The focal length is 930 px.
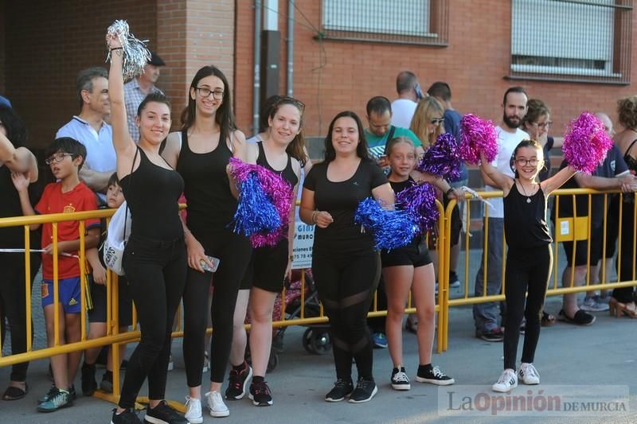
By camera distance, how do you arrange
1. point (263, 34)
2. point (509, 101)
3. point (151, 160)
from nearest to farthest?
point (151, 160) < point (509, 101) < point (263, 34)

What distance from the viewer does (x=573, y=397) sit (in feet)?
20.3

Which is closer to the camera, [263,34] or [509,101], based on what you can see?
[509,101]

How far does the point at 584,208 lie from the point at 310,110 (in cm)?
405

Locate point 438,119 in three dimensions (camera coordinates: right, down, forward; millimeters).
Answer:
(1028, -793, 8008)

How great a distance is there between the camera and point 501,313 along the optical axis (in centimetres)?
813

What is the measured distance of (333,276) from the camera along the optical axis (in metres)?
5.95

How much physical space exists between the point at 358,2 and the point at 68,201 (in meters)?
6.76

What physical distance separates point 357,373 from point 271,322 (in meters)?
0.95

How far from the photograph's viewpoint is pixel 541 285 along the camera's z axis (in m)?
6.47

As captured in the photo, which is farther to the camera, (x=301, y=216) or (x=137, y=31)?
(x=137, y=31)

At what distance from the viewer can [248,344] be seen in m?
6.73

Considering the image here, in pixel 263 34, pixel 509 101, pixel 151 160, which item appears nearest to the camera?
pixel 151 160

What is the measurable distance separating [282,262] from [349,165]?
0.76 metres

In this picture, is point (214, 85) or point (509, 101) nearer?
point (214, 85)

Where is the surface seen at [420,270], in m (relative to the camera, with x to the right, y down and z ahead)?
(0.71, 0.41, 6.48)

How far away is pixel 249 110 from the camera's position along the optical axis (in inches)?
425

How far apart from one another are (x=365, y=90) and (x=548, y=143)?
3.52 metres

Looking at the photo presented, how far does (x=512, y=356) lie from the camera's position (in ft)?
21.0

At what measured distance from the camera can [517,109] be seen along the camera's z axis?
8.06m

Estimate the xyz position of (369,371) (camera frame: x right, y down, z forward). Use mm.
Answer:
(328, 1039, 6059)

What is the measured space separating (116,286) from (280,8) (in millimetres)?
5858

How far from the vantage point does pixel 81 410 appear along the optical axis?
572 centimetres
